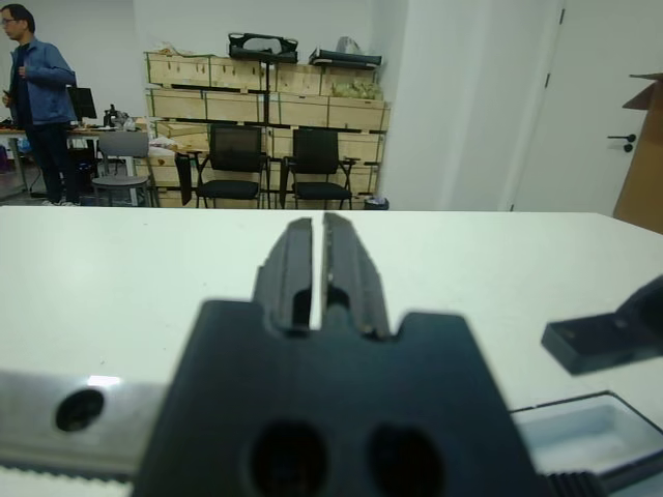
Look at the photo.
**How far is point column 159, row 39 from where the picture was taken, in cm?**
roughly 269.0 centimetres

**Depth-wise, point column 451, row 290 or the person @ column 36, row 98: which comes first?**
point column 451, row 290

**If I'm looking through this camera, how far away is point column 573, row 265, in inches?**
roughly 17.9 inches

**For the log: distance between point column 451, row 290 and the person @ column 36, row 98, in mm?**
roughly 2860 millimetres

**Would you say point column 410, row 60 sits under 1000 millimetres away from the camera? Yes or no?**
no

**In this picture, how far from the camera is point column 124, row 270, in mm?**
roughly 359 millimetres

